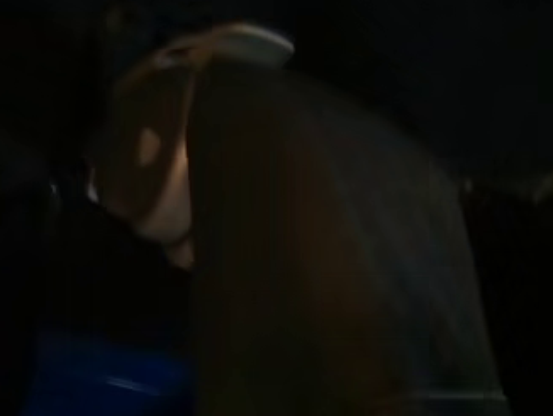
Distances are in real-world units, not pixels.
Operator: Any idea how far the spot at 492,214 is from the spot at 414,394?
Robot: 0.035 meters
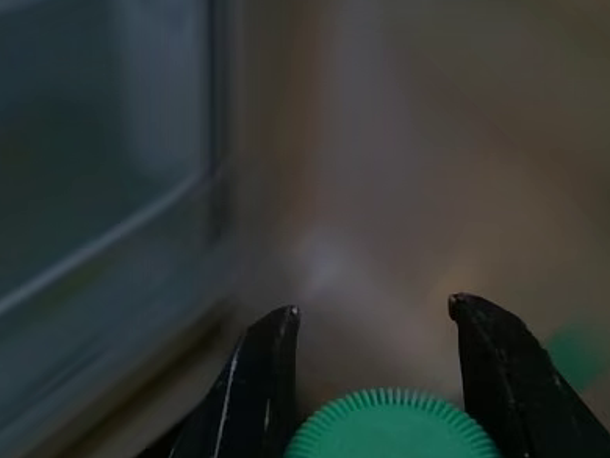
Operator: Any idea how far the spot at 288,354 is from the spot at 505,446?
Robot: 0.033 meters
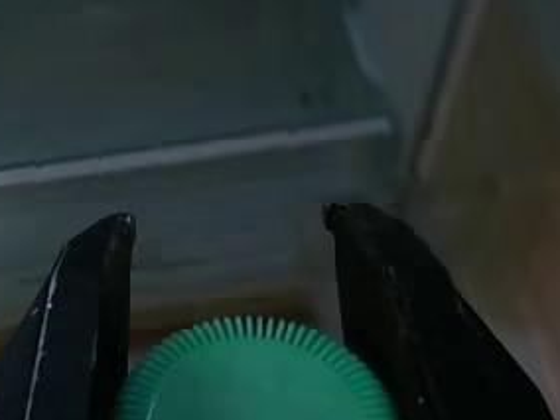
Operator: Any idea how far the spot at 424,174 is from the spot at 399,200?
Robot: 0.069 meters
